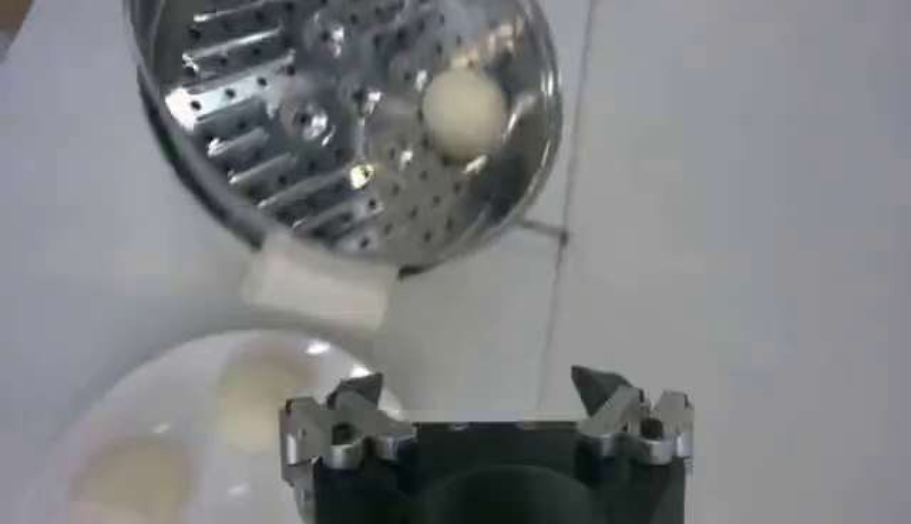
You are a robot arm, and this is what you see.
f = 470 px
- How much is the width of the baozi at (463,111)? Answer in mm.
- 69 millimetres wide.
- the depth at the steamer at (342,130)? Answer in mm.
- It's 360 millimetres away.
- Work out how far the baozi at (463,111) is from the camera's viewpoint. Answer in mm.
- Maybe 371 millimetres.
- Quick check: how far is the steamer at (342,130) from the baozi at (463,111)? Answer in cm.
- Roughly 9.6 centimetres.
